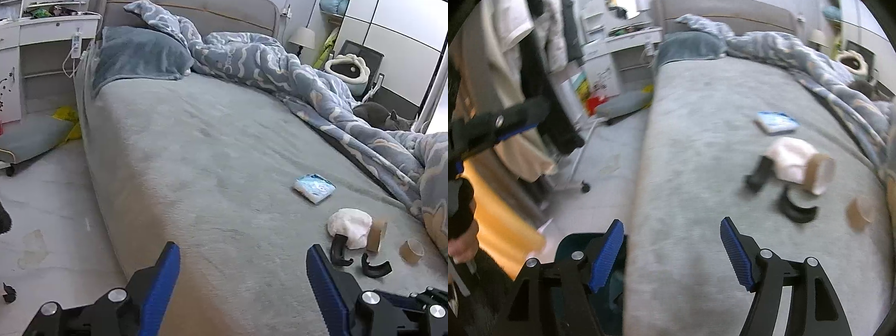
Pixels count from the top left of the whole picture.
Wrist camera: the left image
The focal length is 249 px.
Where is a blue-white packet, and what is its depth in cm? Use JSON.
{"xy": [314, 188], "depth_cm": 42.4}
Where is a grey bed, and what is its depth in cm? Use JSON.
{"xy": [228, 167], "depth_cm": 43.6}
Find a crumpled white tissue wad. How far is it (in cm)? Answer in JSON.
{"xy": [349, 227], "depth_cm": 32.5}
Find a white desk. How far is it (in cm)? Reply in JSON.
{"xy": [56, 32], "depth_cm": 86.9}
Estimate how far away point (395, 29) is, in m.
1.649
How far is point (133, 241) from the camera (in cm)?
42.9
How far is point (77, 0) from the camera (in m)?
0.976
